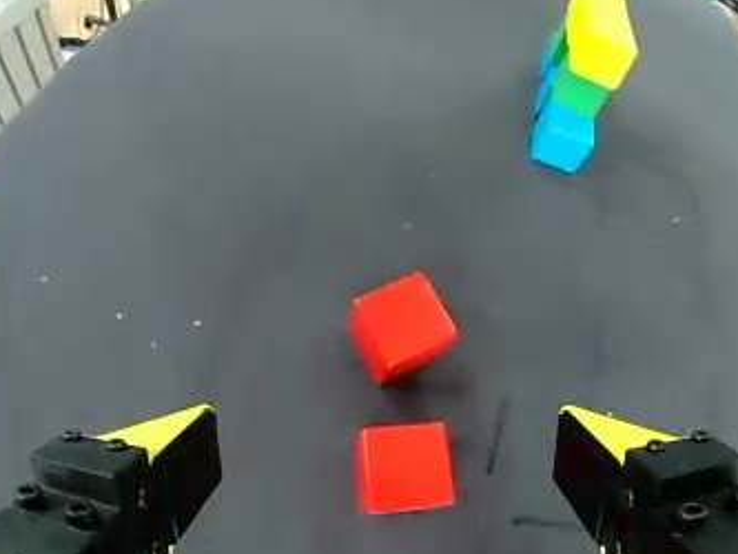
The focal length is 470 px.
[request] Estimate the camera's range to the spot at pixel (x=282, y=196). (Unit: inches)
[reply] 9.1 in, roughly.
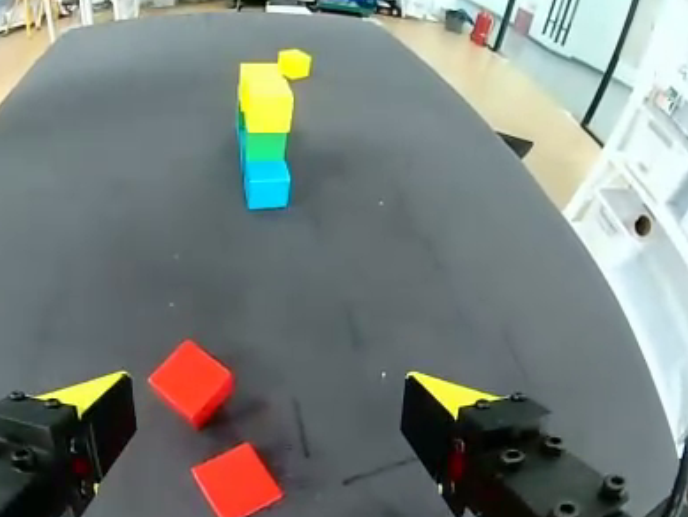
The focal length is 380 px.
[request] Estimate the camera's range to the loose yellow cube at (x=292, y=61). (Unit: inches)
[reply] 16.9 in, roughly.
